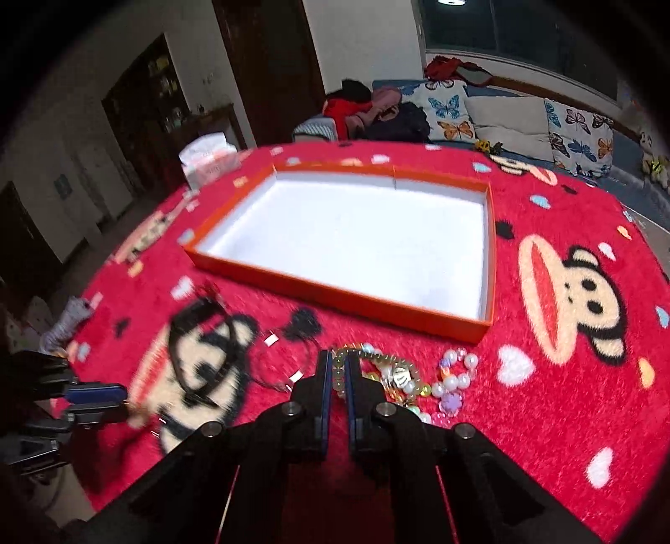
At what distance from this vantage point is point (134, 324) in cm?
23.2

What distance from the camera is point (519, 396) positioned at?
0.128 metres

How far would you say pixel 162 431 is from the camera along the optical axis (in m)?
0.148

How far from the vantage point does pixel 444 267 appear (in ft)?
0.682

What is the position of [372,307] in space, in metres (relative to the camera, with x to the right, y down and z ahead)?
(0.025, 0.013, 0.176)

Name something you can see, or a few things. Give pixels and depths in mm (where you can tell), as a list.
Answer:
- bead bracelets [452, 379]
- orange tray [335, 293]: 180 mm
- green bead bracelet [377, 360]

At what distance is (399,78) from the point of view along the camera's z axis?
1.373 m

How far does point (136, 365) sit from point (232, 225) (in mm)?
207

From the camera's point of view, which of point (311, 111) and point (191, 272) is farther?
point (311, 111)

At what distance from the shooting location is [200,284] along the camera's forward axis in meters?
0.251

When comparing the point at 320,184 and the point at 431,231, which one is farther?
the point at 320,184

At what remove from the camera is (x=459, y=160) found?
34.2 centimetres

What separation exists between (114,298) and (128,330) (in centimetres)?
10.4

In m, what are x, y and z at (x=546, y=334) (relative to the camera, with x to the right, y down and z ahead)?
(0.165, 0.036, 0.150)

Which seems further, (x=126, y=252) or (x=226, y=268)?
(x=126, y=252)

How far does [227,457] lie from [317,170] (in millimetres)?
340

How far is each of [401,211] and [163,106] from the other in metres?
3.598

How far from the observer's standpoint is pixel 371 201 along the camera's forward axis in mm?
287
